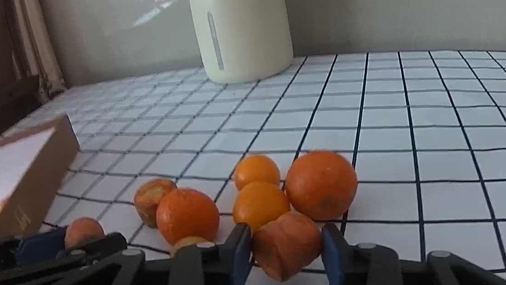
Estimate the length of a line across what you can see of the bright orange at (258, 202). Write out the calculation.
Actual span: about 3.2 cm
Edges: (233, 218), (281, 190)
Span in the image = sqrt((281 - 233)^2 + (218 - 190)^2) = 56 px
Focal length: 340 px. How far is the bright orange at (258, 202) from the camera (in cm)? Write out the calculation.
Distance from the camera = focal length * actual span / span in the image = 340 * 3.2 / 56 = 19.4 cm
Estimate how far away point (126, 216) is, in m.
0.24
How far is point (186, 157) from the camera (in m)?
0.31
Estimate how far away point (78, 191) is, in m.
0.28
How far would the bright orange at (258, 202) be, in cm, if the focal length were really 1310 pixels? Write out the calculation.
Distance from the camera = focal length * actual span / span in the image = 1310 * 3.2 / 56 = 74.9 cm
